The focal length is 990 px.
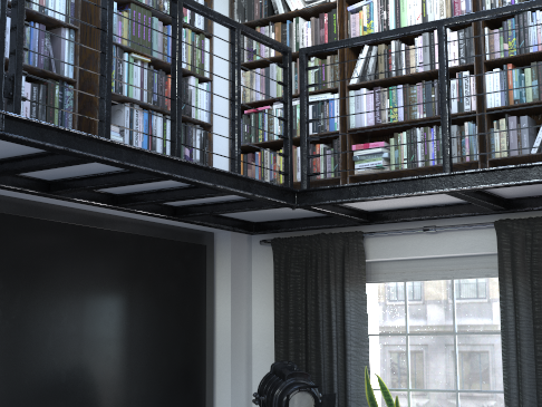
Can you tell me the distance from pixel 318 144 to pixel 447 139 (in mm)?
1350

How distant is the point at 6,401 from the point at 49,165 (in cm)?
138

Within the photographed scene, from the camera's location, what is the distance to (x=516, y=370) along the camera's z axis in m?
5.65

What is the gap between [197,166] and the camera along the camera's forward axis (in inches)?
189

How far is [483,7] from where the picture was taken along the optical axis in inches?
230

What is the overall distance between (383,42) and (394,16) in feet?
0.69

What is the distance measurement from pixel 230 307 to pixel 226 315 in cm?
6

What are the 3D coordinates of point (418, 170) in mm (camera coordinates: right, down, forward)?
(884, -202, 5958)

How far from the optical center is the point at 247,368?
665cm

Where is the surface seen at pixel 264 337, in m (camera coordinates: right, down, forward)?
(-0.04, 0.90, 6.69)

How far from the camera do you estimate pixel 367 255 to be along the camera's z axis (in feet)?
20.8

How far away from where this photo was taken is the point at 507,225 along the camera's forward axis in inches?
227

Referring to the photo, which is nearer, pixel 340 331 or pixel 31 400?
pixel 31 400

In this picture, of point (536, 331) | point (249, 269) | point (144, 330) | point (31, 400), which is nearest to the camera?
point (31, 400)

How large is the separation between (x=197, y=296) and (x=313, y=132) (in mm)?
1307

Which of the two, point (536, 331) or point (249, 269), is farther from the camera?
point (249, 269)

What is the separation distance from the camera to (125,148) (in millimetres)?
4379

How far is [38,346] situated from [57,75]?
145 centimetres

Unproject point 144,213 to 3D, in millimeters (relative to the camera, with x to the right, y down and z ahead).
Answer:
(-746, 59, 5796)

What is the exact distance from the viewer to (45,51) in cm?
493

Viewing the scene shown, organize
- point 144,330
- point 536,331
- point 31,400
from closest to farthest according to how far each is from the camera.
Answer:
point 31,400 < point 536,331 < point 144,330

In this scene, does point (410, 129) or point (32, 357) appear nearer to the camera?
point (32, 357)

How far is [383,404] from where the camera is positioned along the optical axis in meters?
6.32
